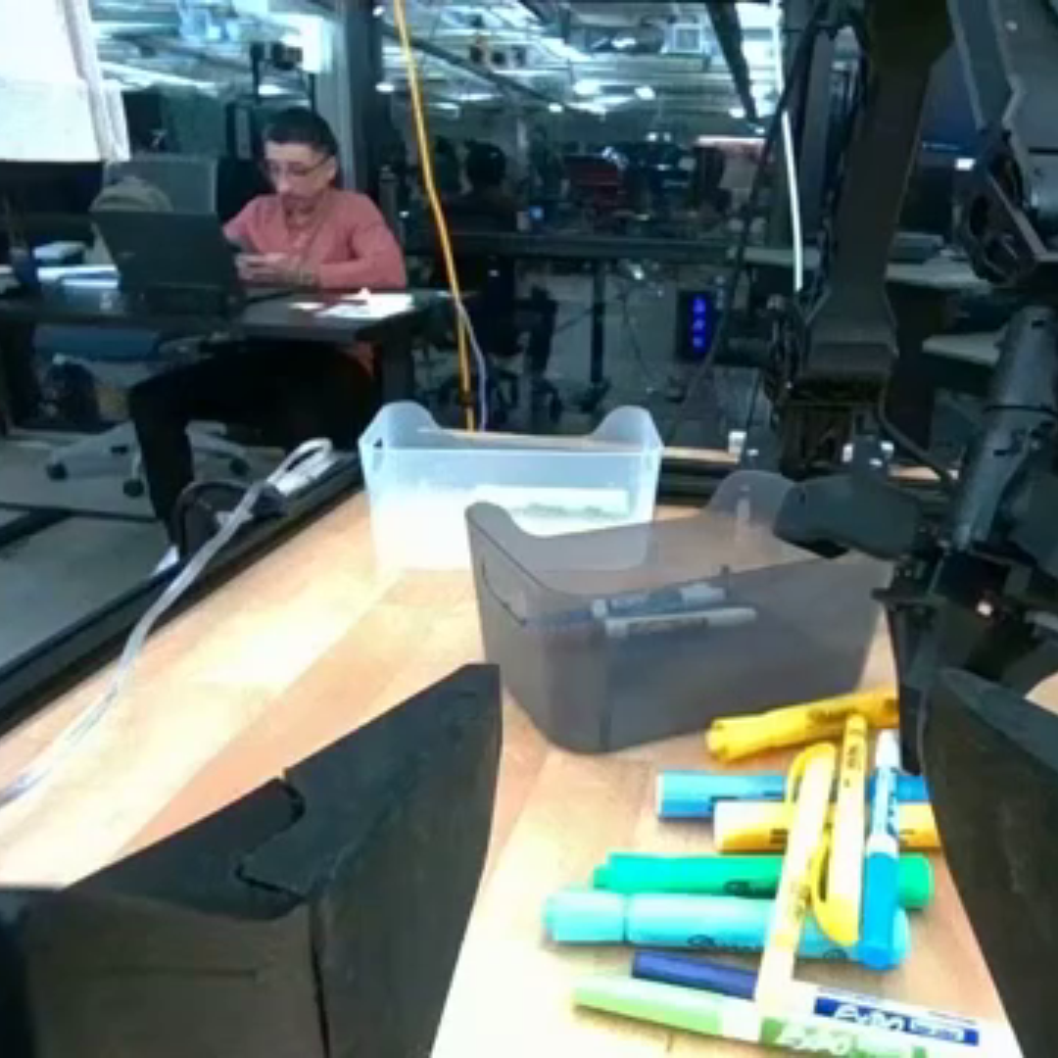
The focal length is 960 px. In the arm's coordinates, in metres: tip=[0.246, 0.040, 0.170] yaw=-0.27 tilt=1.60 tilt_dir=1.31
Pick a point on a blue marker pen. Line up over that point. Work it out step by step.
Blue marker pen: at (659, 921)
Spot straight below the gripper: below the image
Offset right in the image: about 0.007 m
Offset up in the image: about 0.161 m
Image right, in the arm's axes = (cos(yaw), sin(yaw)) = (cos(-0.27), sin(-0.27)) = (0.964, -0.267)
Image up, in the arm's axes = (-sin(yaw), cos(yaw)) = (0.267, 0.964)
Move = offset right * image right + offset up * image up = 0.007 * (0.964, -0.267) + 0.161 * (0.267, 0.964) = (0.050, 0.153) m
New position = tip + move = (0.246, 0.040) + (0.050, 0.153) = (0.296, 0.193) m
Length of the move = sqrt(0.050^2 + 0.153^2) = 0.161 m
Already lined up (within 0.02 m)? 0.161 >= 0.02, so no
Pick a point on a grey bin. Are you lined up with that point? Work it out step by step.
Grey bin: at (686, 636)
Spot straight below the gripper: below the image
Offset right in the image: about 0.020 m
Offset up in the image: about 0.290 m
Image right, in the arm's axes = (cos(yaw), sin(yaw)) = (cos(-0.27), sin(-0.27)) = (0.964, -0.267)
Image up, in the arm's axes = (-sin(yaw), cos(yaw)) = (0.267, 0.964)
Move = offset right * image right + offset up * image up = 0.020 * (0.964, -0.267) + 0.290 * (0.267, 0.964) = (0.097, 0.274) m
New position = tip + move = (0.246, 0.040) + (0.097, 0.274) = (0.343, 0.314) m
Length of the move = sqrt(0.097^2 + 0.274^2) = 0.291 m
Lined up (within 0.02 m)? 0.291 >= 0.02, so no
